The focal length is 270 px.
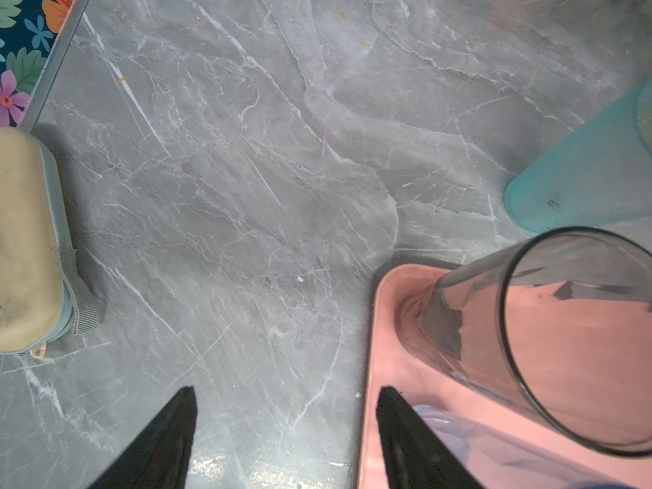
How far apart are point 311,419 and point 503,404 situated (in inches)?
5.83

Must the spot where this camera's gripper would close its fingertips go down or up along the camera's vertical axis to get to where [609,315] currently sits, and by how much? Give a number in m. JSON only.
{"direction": "up", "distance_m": 0.019}

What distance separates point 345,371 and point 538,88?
35.8 cm

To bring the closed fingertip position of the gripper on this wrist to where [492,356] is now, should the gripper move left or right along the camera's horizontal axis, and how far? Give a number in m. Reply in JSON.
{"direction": "right", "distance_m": 0.082}

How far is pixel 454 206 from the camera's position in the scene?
29.4 centimetres

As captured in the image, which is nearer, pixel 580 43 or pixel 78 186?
pixel 78 186

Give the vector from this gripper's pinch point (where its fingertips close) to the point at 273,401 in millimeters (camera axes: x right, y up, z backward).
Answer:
(-32, -73, -135)

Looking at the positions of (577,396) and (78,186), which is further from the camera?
(78,186)

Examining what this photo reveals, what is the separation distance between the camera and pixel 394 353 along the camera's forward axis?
0.818ft

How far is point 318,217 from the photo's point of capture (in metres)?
0.27

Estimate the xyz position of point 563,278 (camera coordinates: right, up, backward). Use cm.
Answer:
(12.7, -1.7, -16.7)

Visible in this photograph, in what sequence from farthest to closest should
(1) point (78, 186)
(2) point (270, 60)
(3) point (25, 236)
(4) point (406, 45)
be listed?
(4) point (406, 45)
(2) point (270, 60)
(1) point (78, 186)
(3) point (25, 236)

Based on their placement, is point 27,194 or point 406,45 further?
point 406,45

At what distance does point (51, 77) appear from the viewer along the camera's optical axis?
262 millimetres

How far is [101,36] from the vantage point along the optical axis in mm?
281

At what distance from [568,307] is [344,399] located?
163mm

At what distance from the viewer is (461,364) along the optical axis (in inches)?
6.04

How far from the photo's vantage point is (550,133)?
330 mm

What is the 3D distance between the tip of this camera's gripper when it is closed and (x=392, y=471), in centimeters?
3.6

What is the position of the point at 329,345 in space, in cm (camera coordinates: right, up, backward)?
(0.1, -8.4, -24.5)

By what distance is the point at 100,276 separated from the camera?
0.23 m

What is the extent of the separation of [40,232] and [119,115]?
0.461 ft

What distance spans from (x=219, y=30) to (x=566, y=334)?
0.40m

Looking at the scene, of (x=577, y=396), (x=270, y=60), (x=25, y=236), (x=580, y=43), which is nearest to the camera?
(x=577, y=396)

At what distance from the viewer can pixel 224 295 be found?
9.46 inches

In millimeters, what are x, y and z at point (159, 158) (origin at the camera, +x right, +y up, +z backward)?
(-171, 82, -260)

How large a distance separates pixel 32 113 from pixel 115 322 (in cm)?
23.6
